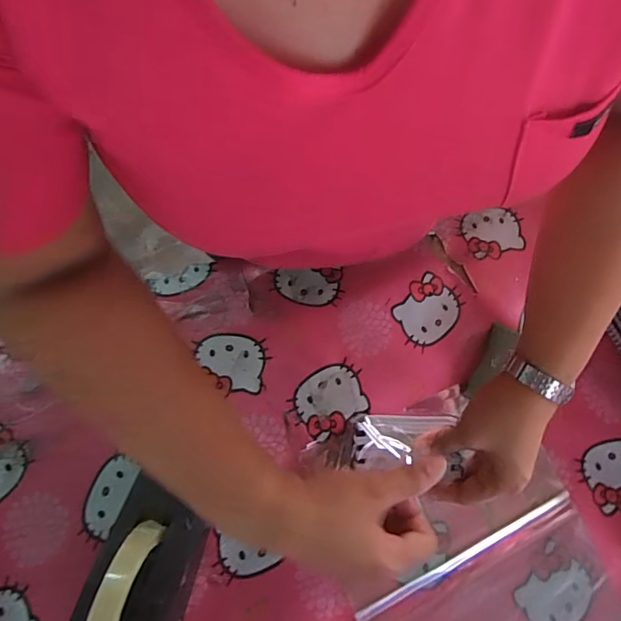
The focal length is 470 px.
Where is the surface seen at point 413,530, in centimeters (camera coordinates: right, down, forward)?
(7.6, 15.4, 33.9)

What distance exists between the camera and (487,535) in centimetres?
50.4

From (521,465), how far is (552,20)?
30.6 centimetres

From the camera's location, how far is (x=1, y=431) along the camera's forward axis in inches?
21.95

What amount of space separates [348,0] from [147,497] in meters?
0.449

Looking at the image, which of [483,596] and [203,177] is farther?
[483,596]

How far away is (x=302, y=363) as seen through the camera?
560 mm

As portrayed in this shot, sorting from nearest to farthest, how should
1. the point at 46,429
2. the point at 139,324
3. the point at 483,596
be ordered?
1. the point at 139,324
2. the point at 483,596
3. the point at 46,429

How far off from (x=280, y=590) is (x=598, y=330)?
398mm

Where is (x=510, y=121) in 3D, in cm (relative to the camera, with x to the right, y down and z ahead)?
(9.7, -9.1, 20.7)

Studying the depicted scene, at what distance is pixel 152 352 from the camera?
1.105 ft

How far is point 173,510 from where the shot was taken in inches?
18.36

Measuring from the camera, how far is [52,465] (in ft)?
1.796

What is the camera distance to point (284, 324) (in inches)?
22.49

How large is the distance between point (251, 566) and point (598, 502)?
37.6 centimetres

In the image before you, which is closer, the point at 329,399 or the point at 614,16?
the point at 614,16

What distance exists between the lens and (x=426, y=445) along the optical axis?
1.300 feet

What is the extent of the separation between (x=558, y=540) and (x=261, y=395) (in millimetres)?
355

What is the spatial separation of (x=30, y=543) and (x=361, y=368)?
38.0 cm

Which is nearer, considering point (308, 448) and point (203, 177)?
point (203, 177)

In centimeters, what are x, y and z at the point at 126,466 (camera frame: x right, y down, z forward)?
(-19.2, 16.3, 54.3)

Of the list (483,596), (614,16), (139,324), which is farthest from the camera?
(483,596)

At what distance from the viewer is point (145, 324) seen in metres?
0.337
